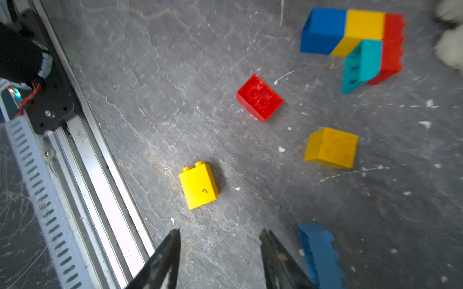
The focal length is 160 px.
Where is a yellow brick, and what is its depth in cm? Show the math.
Pixel: (196, 178)
Edge pixels: (192, 167), (204, 203)
Span in the image = sqrt((204 - 192)^2 + (203 - 167)^2) = 38 px
Actual span ≈ 3.8 cm
Depth = focal length * actual span / span in the image = 160 * 3.8 / 38 = 16.0 cm
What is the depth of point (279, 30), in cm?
21.5
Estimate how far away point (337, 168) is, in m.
0.188
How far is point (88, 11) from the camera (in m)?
0.256
